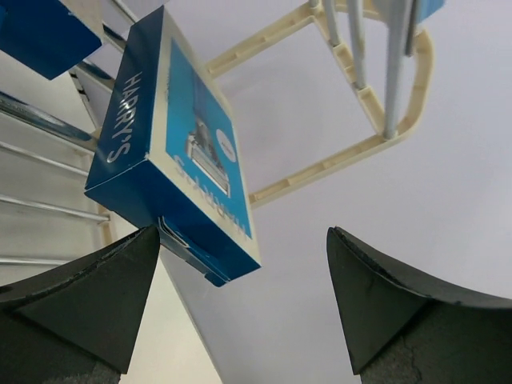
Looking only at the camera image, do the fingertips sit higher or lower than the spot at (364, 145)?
lower
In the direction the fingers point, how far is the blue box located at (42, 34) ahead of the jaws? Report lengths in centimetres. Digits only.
4.2
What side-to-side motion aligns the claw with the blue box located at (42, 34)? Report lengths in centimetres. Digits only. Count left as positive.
7.8
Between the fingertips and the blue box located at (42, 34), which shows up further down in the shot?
the fingertips
